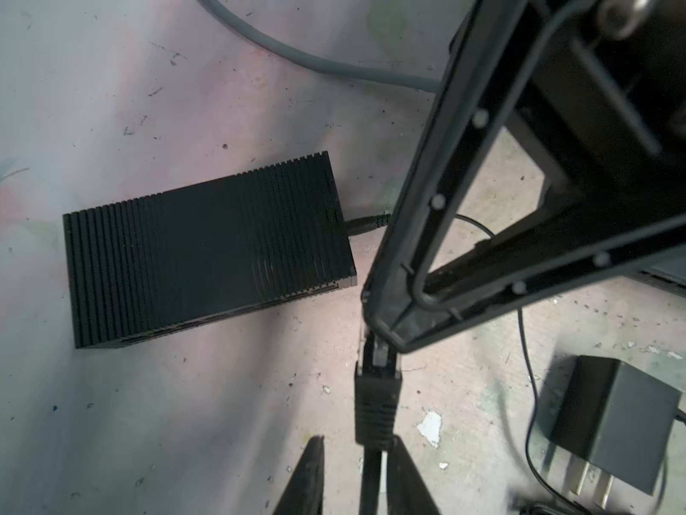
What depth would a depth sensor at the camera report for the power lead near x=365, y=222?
0.163m.
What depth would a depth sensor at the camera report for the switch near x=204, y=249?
0.149m.
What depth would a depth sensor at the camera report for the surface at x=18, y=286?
0.172m.
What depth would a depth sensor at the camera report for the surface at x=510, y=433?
0.151m.
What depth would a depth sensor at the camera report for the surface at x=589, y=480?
0.144m.
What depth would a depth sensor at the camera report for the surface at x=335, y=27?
0.207m.
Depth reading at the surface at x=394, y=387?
0.073m.
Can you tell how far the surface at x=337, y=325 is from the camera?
0.164m.
